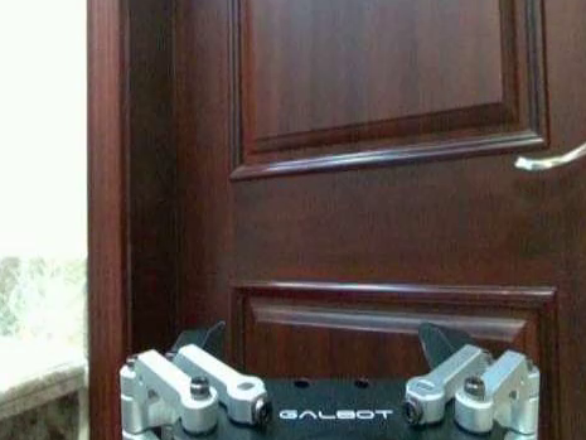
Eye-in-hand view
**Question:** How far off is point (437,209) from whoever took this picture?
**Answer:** Roughly 20.5 inches from the viewpoint.

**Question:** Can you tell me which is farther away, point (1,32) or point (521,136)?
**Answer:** I think point (1,32).

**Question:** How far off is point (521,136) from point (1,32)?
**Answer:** 37.6 inches

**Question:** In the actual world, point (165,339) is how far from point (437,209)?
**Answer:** Looks like 18.1 inches.

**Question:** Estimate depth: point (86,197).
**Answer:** It's 25.7 inches away.

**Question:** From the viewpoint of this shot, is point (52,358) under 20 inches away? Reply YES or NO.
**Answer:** NO

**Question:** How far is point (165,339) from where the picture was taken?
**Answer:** It's 27.2 inches away.

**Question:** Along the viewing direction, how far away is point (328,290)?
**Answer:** Somewhere near 23.2 inches.

